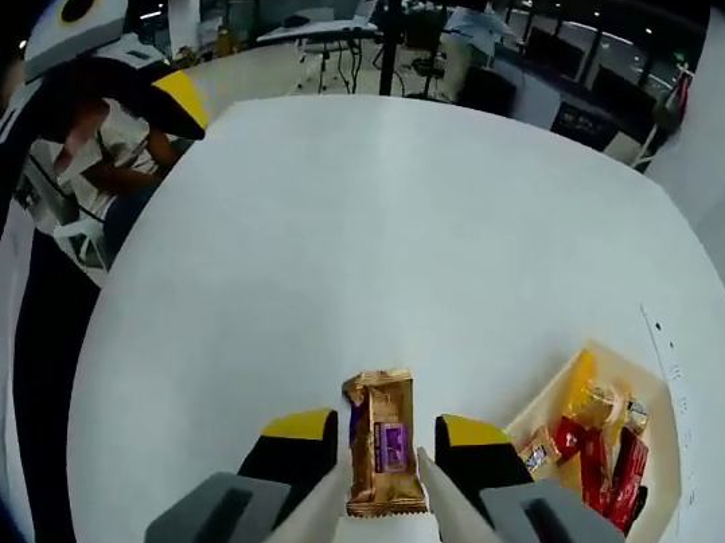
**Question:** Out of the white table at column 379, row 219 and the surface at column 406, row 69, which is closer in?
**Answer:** The white table at column 379, row 219

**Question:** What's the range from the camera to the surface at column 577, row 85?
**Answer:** 1677 mm

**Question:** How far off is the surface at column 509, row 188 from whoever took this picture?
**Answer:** 300 mm

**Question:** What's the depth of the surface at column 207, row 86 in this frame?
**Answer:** 2746 mm

